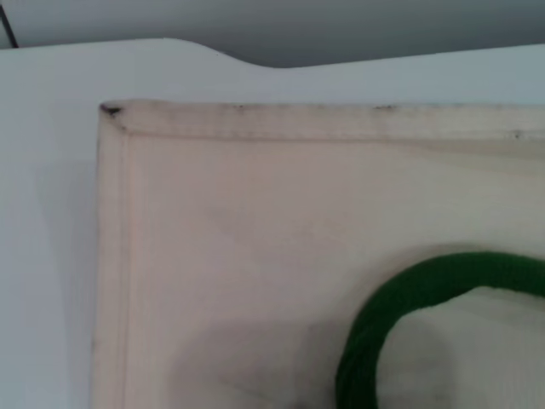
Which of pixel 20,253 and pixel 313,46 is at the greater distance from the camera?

pixel 313,46

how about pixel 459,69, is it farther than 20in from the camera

no

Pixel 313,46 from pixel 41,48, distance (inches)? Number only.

6.1

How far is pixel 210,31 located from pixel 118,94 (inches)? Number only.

2.6

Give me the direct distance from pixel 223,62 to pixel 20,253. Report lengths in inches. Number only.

5.4

